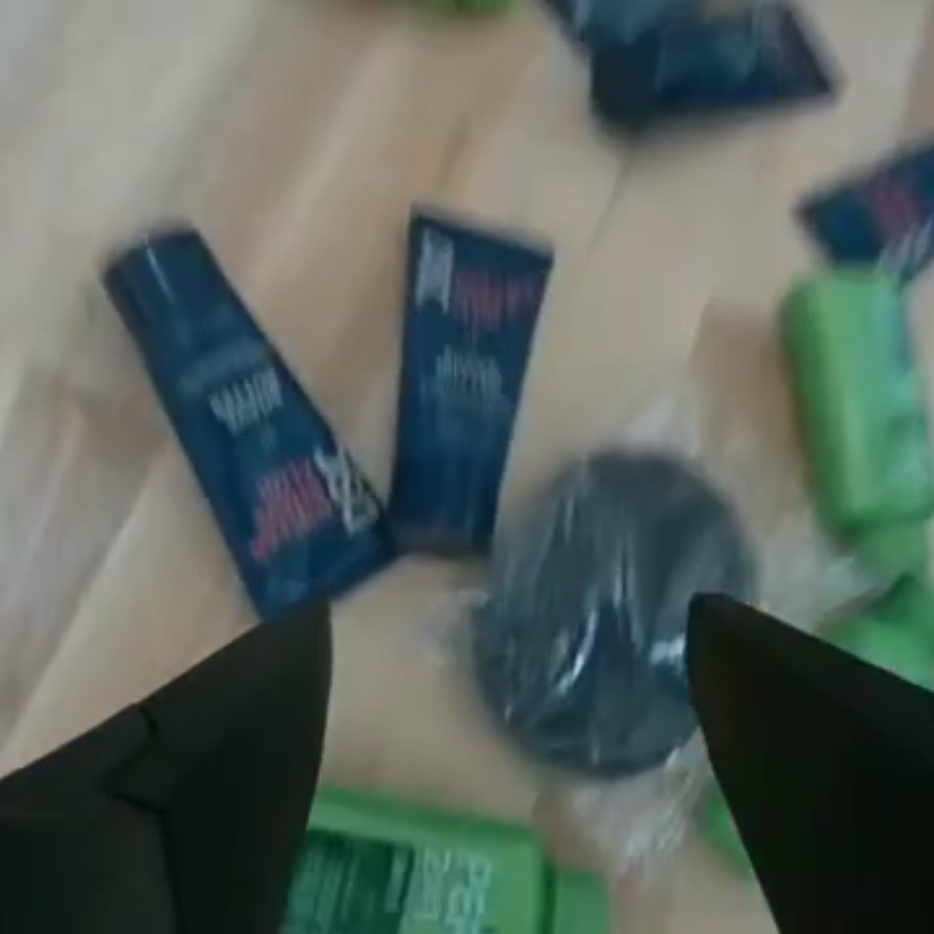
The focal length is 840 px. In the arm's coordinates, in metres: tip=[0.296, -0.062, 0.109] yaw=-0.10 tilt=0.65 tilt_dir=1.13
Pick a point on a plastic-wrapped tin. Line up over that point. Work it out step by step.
Plastic-wrapped tin: pixel (608, 610)
Where the gripper would land: (373, 660)
Offset right in the picture ≈ 0.062 m
Offset up in the picture ≈ 0.012 m
Picture right, in the arm's axes = (cos(yaw), sin(yaw)) = (cos(-0.10), sin(-0.10)) = (0.995, -0.100)
Picture up, in the arm's axes = (-sin(yaw), cos(yaw)) = (0.100, 0.995)
Move = offset right * picture right + offset up * picture up = 0.062 * (0.995, -0.100) + 0.012 * (0.100, 0.995) = (0.063, 0.006) m
Goal = tip + move = (0.296, -0.062) + (0.063, 0.006) = (0.359, -0.056) m
Distance to move = sqrt(0.063^2 + 0.006^2) = 0.063 m
Lined up before the move (within 0.02 m)? 0.063 >= 0.02, so no
